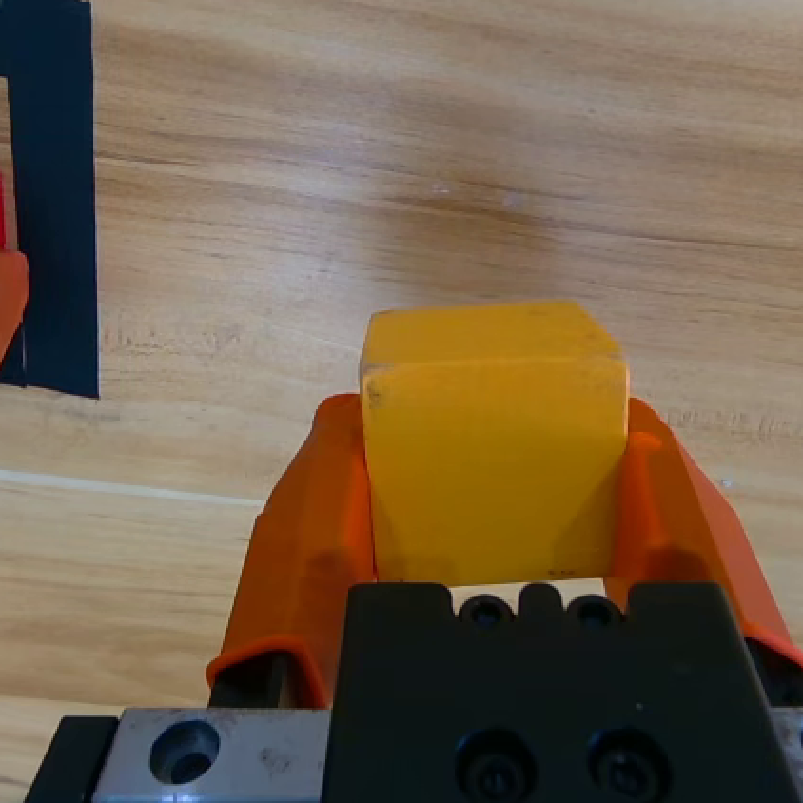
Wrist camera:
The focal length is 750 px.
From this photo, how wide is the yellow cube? The yellow cube: about 40 millimetres.
